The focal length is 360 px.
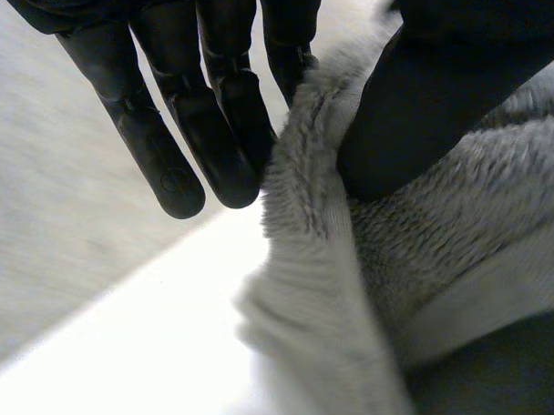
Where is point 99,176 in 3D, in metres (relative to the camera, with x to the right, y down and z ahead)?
(-0.295, -0.052, 0.594)

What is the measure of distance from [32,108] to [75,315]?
31.6cm

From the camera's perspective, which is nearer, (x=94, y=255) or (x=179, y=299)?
(x=179, y=299)

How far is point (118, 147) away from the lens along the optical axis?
627mm

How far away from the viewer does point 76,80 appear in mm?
588

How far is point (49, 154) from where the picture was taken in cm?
54.1

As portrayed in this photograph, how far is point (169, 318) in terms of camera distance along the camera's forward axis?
0.367 meters

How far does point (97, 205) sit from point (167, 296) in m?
0.248

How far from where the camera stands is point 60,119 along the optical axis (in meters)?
0.560

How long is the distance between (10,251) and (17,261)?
17 mm

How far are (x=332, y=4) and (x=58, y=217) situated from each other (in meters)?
1.242

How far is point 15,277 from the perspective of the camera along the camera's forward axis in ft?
1.591

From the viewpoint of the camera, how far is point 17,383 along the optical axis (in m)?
0.378

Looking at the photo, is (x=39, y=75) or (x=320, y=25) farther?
(x=320, y=25)

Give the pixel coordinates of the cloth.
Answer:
[459,237]

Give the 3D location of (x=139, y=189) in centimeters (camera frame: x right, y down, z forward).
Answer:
(-24.7, -3.2, 64.5)

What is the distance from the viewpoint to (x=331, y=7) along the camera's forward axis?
1331 mm

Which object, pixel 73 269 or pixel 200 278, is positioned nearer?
pixel 200 278
